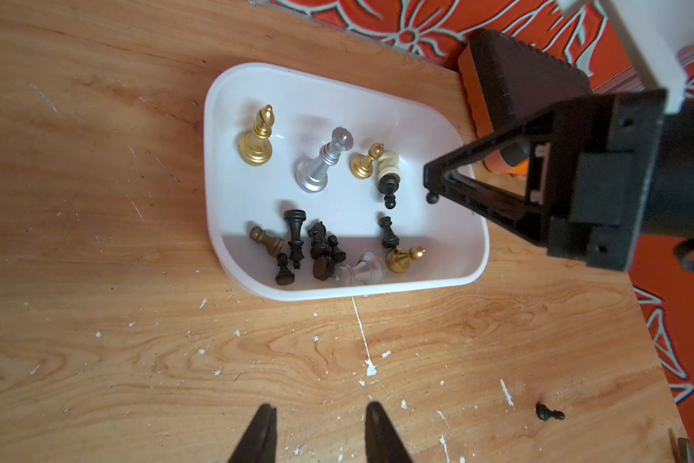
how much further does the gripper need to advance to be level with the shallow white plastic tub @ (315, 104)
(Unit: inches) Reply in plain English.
The remaining forward travel before the fingers are even with the shallow white plastic tub is 8.6 inches.

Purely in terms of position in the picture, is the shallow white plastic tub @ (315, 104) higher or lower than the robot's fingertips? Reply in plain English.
In the picture, the shallow white plastic tub @ (315, 104) appears higher than the robot's fingertips.

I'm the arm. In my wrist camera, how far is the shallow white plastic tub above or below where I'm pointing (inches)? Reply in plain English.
Looking through the wrist camera, the vertical separation between the gripper's forward line and the shallow white plastic tub is 3.0 inches up.

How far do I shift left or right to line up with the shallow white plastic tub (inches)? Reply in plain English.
Measured sideways from the fingers, the position of the shallow white plastic tub is 0.1 inches left.

